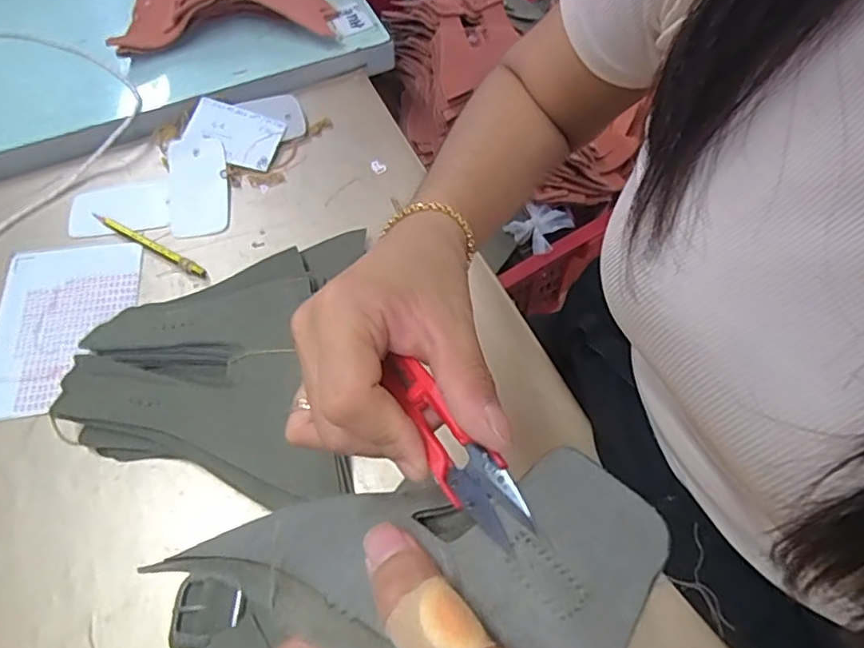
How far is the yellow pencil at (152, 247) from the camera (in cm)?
51.9
